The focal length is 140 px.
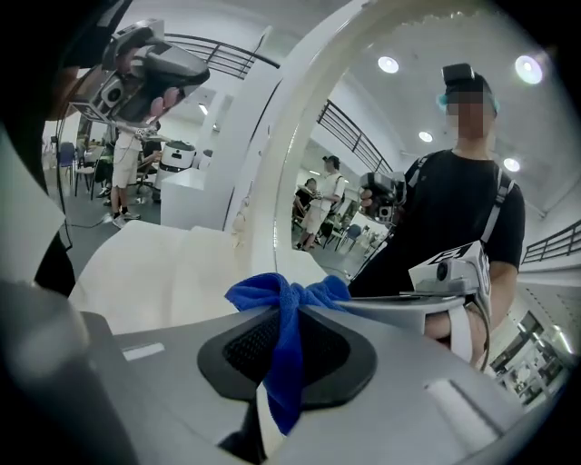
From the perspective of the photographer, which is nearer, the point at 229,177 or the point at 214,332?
the point at 214,332

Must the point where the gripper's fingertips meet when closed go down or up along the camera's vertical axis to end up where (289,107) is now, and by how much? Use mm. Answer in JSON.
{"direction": "up", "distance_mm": 301}

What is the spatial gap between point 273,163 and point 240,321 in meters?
0.235

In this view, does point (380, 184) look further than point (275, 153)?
Yes

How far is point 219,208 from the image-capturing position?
1.119 meters

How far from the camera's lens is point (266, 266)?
8.10 inches

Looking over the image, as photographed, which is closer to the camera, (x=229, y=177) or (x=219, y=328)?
(x=219, y=328)

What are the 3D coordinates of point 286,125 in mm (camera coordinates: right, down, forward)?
(-6, -203, 214)

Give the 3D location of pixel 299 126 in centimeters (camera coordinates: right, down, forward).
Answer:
(1.8, -20.6, 21.9)

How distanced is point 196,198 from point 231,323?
4.158 ft

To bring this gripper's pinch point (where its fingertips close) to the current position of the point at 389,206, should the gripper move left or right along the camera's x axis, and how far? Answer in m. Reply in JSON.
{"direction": "right", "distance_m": 0.268}

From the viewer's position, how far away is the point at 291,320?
3.67 inches

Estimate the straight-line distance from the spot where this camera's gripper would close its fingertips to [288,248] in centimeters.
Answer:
12.4

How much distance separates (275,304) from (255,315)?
0.074 feet

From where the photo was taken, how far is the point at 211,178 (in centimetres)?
99.1

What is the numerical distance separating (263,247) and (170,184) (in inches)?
49.29

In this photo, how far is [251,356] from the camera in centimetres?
6.4

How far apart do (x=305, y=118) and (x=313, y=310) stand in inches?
12.07

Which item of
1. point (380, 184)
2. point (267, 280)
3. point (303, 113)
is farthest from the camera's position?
point (380, 184)

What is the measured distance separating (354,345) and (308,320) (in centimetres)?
4.0

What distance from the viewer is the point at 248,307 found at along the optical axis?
0.334ft

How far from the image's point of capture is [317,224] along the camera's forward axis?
2393 millimetres

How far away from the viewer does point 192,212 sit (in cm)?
106.2

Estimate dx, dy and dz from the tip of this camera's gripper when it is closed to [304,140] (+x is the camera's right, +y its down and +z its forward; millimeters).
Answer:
(36, -237, 126)

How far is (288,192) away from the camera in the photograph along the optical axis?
236 mm

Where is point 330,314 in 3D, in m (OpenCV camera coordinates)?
(0.029, 0.055, 0.087)

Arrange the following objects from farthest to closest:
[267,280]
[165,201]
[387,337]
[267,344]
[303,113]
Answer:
[165,201] > [303,113] > [267,280] > [267,344] > [387,337]
